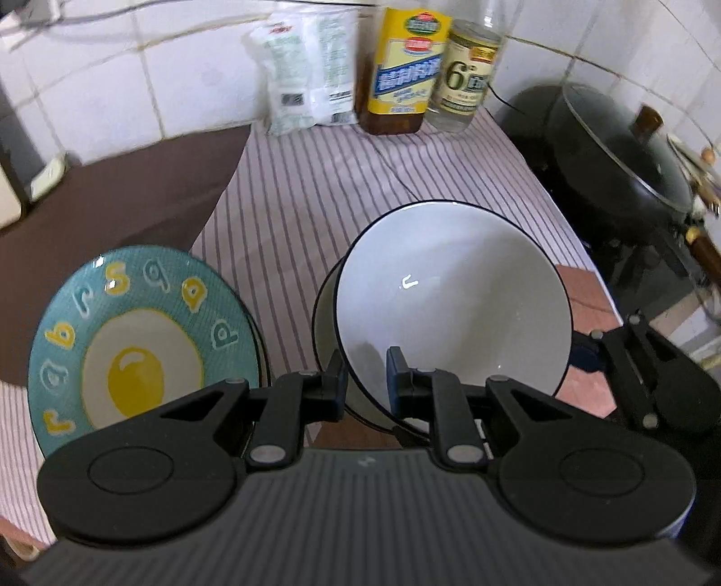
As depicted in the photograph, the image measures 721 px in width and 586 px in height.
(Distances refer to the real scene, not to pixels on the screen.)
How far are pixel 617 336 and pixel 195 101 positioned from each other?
45.2 centimetres

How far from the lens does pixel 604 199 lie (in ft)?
1.05

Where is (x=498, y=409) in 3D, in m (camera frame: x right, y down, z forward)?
(0.035, 0.035, 0.078)

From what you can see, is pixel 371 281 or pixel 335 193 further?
pixel 335 193

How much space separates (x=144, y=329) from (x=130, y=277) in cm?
4.3

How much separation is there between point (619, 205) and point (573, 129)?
4.26 inches

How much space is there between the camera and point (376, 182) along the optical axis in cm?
33.6

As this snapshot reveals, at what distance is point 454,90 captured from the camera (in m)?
0.34

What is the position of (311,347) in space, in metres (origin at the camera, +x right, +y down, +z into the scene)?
(-0.040, 0.054, 0.250)

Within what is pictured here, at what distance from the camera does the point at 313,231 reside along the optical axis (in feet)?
0.98

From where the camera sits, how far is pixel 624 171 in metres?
0.28

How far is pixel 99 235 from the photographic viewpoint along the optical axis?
0.864 feet

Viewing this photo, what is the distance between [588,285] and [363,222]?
0.26m

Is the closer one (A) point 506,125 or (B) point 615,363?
(B) point 615,363

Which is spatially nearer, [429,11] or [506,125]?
[429,11]

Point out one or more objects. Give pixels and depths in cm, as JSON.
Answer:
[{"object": "striped cloth", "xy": [316, 189], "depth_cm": 32.1}, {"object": "black lidded wok", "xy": [627, 167], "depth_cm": 27.6}, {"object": "fried-egg design", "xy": [140, 343], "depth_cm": 20.7}]

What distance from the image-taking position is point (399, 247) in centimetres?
17.1

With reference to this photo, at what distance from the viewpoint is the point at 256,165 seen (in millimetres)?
327
